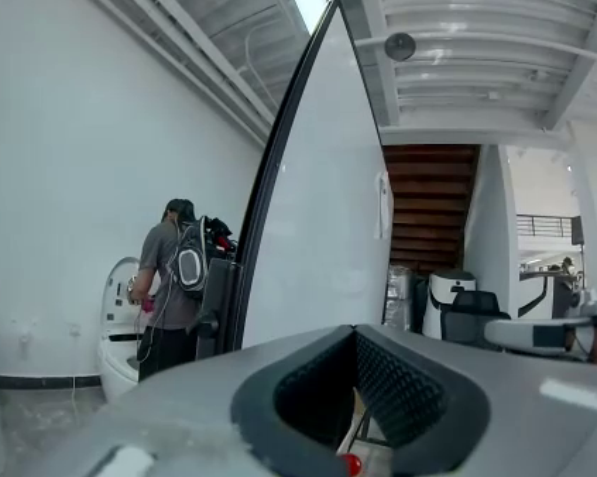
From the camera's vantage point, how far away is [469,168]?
1.921 meters

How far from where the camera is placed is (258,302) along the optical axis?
0.735 feet

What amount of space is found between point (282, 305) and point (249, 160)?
2.545m

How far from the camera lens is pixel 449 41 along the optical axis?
36.29 inches

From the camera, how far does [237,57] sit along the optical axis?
164.3 centimetres

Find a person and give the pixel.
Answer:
(170, 288)

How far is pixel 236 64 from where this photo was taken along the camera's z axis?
5.673 ft

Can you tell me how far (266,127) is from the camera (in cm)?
216.6

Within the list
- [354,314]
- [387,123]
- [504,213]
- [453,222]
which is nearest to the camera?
[354,314]

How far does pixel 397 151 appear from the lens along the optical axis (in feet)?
7.013

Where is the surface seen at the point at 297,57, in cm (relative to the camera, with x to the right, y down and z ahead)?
(-8.4, -160.6, 153.0)

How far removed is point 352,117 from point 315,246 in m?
0.328

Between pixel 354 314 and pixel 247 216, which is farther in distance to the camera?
pixel 354 314

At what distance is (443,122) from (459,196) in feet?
3.841

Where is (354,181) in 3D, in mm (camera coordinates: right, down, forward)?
(138, -142, 502)

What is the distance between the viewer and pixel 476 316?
3.714ft

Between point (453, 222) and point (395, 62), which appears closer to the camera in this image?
point (395, 62)

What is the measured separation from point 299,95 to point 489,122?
2.232 meters
